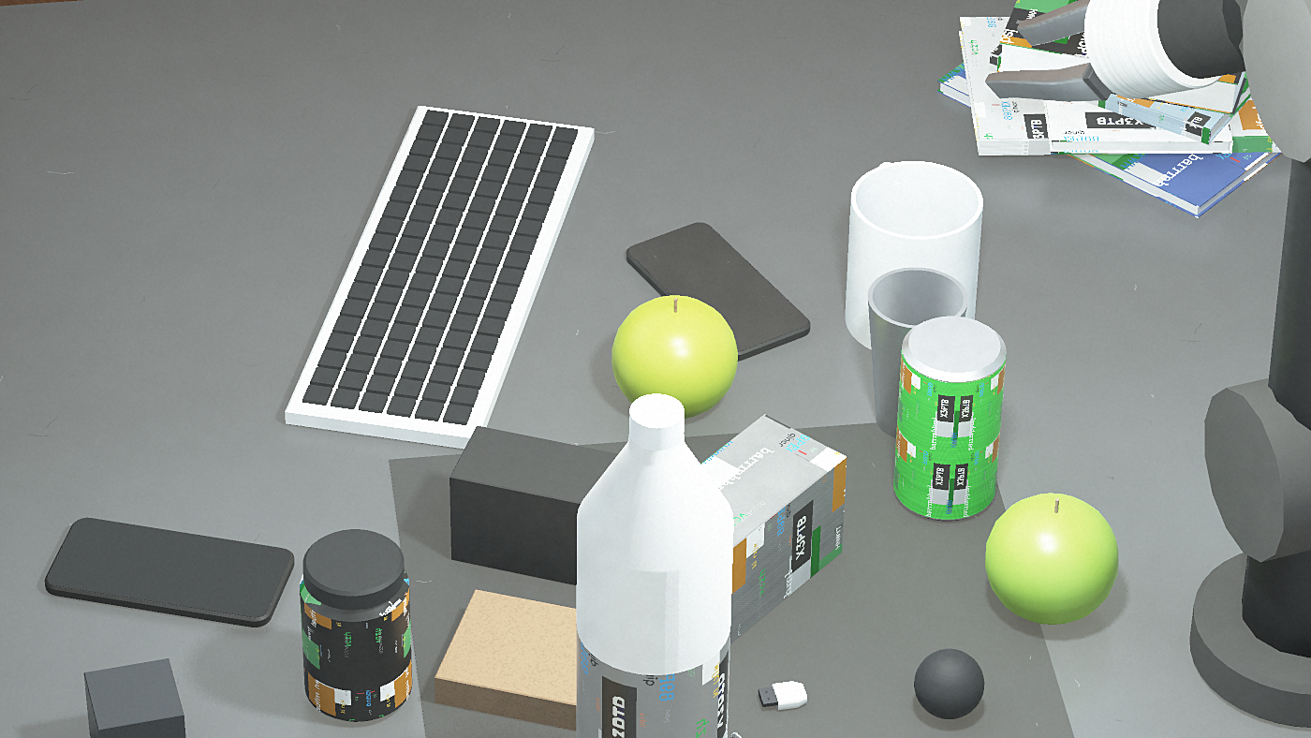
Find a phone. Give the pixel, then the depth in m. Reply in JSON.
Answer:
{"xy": [719, 286], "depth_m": 2.954}

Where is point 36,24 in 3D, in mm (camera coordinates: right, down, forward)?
(-460, -256, 3207)

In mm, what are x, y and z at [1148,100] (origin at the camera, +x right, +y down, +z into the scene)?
(350, -191, 3064)

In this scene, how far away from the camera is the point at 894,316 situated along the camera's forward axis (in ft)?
9.29

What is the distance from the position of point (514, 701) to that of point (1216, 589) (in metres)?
0.44

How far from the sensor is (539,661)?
263.1 centimetres

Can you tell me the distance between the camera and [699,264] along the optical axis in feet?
9.75

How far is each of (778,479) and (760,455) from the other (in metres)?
0.03

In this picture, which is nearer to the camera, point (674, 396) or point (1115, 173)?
point (674, 396)

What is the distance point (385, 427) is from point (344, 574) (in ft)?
0.90

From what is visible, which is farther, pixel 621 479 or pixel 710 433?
pixel 710 433

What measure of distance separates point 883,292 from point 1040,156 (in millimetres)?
322

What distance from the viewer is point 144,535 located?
107.97 inches

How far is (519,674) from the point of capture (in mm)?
2622

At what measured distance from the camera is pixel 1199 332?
9.622 ft

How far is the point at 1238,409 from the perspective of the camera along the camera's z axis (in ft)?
8.36

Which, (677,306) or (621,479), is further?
(677,306)

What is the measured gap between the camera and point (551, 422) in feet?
9.35

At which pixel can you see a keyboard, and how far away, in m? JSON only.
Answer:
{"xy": [442, 278], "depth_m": 2.942}
